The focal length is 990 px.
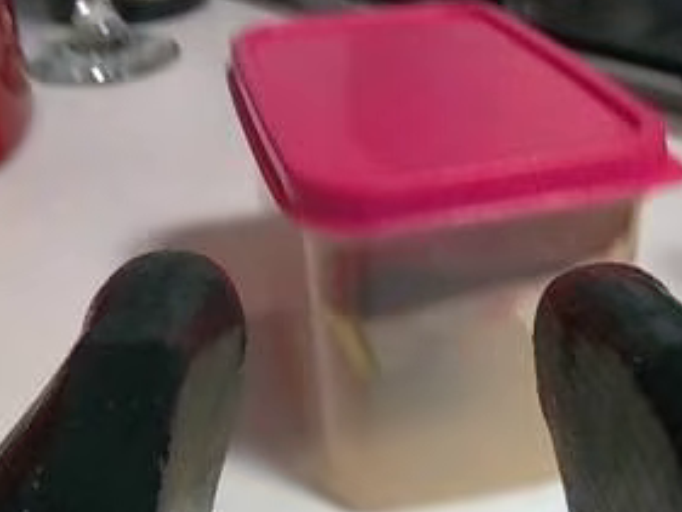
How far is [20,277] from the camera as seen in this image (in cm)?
25.8

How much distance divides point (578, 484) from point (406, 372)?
7.1 cm

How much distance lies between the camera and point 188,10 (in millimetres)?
466

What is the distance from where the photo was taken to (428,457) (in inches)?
6.94

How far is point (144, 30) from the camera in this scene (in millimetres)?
448

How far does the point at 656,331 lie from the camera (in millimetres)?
85

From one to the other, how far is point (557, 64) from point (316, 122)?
5.2 cm

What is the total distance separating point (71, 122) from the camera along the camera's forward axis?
0.35 m

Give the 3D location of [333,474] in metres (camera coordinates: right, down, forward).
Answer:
(-0.002, 0.039, 0.180)

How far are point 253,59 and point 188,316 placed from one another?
12.3cm

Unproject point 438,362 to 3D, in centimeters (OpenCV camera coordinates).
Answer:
(1.6, 1.8, 16.6)

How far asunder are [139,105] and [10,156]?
5.8cm

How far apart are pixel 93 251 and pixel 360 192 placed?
14.4 centimetres

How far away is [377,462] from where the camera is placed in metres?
0.17

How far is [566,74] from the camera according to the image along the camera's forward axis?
7.30 inches

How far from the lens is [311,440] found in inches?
7.74

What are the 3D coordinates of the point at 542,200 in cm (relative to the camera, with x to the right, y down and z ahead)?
(3.0, -0.8, 14.7)
